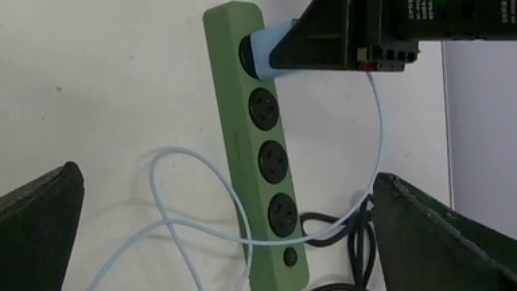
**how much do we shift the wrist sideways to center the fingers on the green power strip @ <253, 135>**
Right by 0.9 cm

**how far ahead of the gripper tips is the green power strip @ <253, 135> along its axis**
Roughly 18.2 cm

